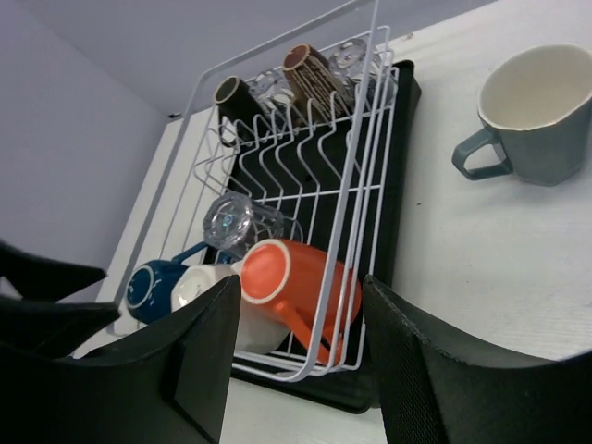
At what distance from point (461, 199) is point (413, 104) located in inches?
5.44

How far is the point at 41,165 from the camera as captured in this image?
74.9 cm

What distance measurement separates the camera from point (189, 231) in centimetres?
66.3

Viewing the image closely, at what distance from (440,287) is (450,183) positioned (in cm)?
11.9

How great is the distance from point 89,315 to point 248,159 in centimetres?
34.6

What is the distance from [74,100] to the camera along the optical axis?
80.4cm

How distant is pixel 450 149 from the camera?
0.425m

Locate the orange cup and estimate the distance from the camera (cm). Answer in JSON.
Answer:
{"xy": [296, 277], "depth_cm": 29.1}

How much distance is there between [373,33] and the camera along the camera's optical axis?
1.215 feet

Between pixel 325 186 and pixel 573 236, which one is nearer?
pixel 573 236

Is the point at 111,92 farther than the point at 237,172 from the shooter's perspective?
Yes

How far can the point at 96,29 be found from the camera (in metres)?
0.735

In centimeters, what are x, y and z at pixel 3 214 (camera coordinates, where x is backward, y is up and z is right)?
(-69.6, 2.7, -58.1)

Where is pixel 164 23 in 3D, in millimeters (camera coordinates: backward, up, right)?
(-682, 387, -264)

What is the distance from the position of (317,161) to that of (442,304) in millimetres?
250

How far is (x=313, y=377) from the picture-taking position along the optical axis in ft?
1.230

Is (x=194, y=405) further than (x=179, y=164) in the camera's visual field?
No

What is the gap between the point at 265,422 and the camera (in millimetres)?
422
